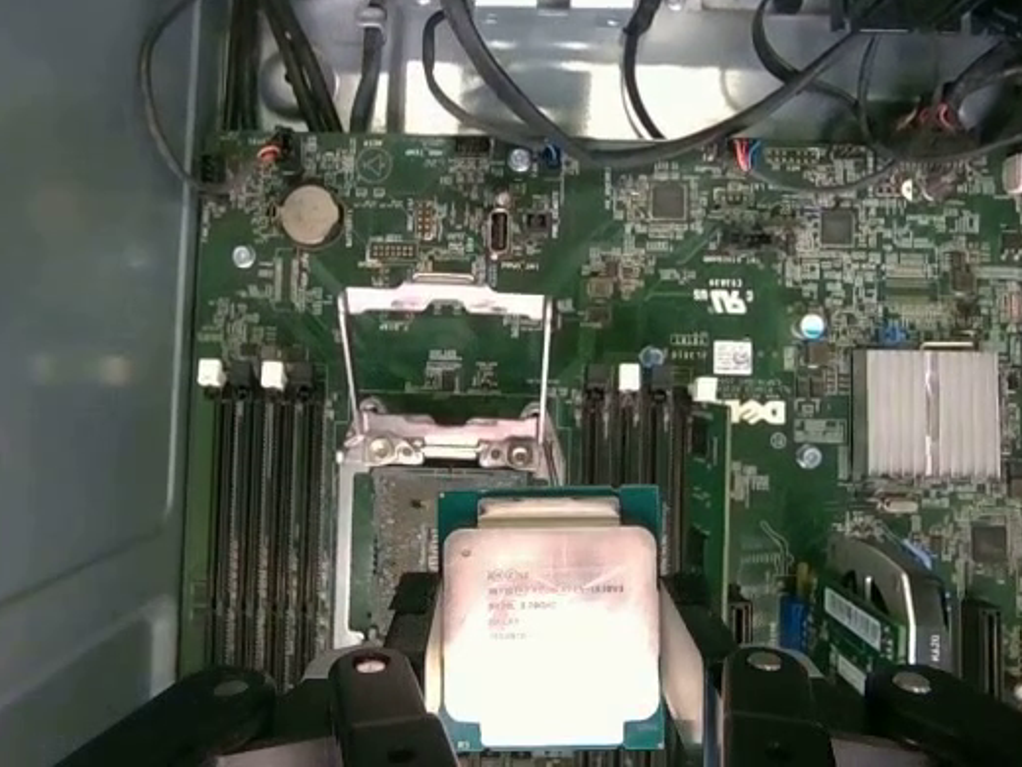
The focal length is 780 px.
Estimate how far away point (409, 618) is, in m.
0.132
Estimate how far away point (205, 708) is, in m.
0.099
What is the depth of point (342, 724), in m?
0.092
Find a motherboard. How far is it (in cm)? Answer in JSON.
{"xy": [830, 372], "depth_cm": 26.3}
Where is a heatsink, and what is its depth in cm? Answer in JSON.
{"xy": [926, 404], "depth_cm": 25.1}
